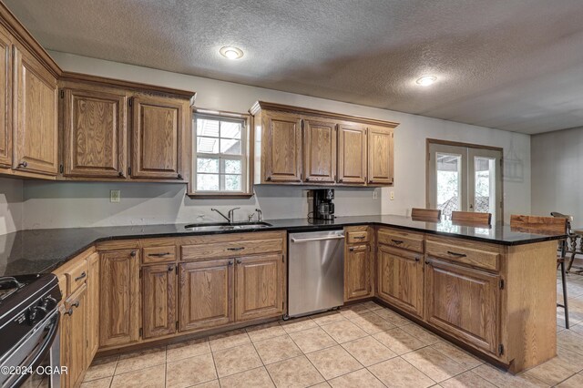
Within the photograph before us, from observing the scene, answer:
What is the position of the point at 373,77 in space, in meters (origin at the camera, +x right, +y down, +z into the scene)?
(0.88, -1.26, 2.95)

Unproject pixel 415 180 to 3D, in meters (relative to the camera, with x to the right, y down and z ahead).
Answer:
(1.94, -0.21, 4.26)

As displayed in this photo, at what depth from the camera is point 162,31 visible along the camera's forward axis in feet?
6.96

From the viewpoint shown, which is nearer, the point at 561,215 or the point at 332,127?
the point at 332,127

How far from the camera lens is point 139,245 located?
2.11m

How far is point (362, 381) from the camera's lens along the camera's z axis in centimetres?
182

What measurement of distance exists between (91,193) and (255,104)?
5.85ft

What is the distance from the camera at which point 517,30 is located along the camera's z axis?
80.4 inches

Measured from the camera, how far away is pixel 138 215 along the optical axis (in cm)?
266

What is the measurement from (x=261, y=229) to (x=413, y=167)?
2875 mm

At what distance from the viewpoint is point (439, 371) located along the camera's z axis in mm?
1925

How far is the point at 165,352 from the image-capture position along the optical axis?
7.06ft

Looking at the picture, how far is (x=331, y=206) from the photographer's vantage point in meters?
3.29

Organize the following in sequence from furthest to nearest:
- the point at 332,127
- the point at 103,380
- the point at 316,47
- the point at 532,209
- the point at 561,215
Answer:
1. the point at 532,209
2. the point at 561,215
3. the point at 332,127
4. the point at 316,47
5. the point at 103,380

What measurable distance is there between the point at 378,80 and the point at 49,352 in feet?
11.0

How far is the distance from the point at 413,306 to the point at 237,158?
2.37m

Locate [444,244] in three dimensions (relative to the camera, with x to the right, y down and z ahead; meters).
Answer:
(1.28, 0.42, 2.28)

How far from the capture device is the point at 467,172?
4.70 meters

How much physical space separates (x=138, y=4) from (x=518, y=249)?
10.1 ft

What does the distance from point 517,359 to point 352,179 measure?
211 cm

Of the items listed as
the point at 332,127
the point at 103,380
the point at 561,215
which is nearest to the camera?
the point at 103,380

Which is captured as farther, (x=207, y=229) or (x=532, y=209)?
(x=532, y=209)

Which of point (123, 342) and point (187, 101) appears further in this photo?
point (187, 101)
